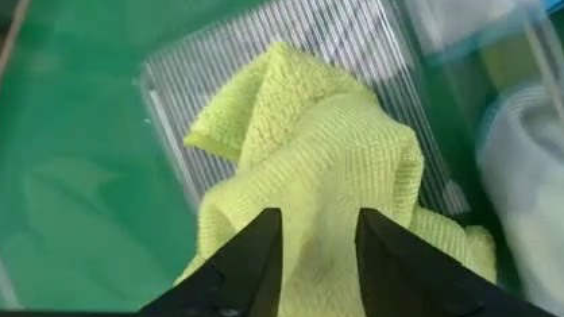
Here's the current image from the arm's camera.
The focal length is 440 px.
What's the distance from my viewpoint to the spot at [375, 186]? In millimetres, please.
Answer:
It's about 135 mm away.
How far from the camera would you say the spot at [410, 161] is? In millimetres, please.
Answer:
Looks like 140 mm.
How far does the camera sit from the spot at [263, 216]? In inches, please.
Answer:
I'd estimate 4.0 in.
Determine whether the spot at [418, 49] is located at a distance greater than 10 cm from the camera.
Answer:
Yes.
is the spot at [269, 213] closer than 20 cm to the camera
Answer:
Yes.
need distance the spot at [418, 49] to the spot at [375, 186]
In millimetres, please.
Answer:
Straight line: 80 mm.
